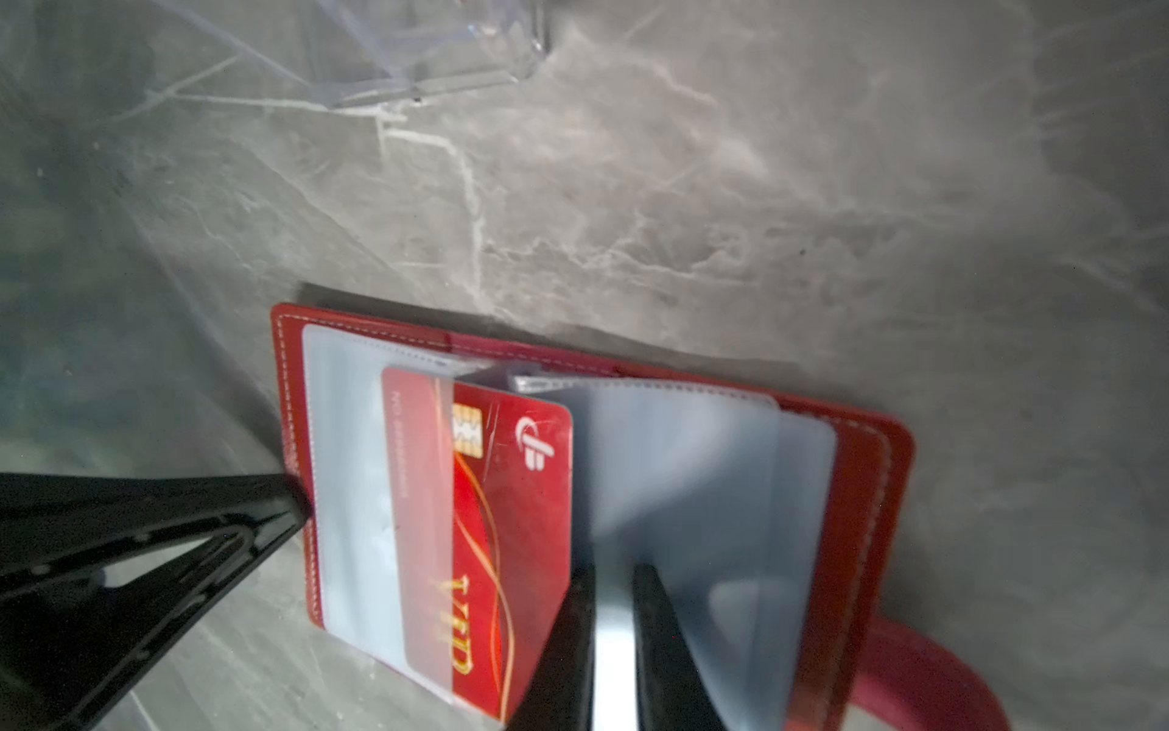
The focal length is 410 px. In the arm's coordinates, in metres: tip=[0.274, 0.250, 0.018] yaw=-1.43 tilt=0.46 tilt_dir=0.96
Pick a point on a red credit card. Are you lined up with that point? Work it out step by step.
Red credit card: at (512, 506)
Where the gripper would land: (617, 563)
Gap right in the image: about -0.017 m
Gap up in the image: about 0.021 m
Image right, in the arm's axes = (cos(yaw), sin(yaw)) = (cos(-1.43), sin(-1.43)) = (0.140, -0.990)
Image up, in the arm's axes = (-sin(yaw), cos(yaw)) = (0.990, 0.140)
Move = gap right * image right + gap up * image up = -0.017 * (0.140, -0.990) + 0.021 * (0.990, 0.140) = (0.018, 0.020) m
Goal = tip + move = (0.274, 0.250) + (0.018, 0.020) = (0.292, 0.270) m
Distance to move = sqrt(0.018^2 + 0.020^2) = 0.027 m
Lined up (within 0.02 m)? 0.027 >= 0.02, so no
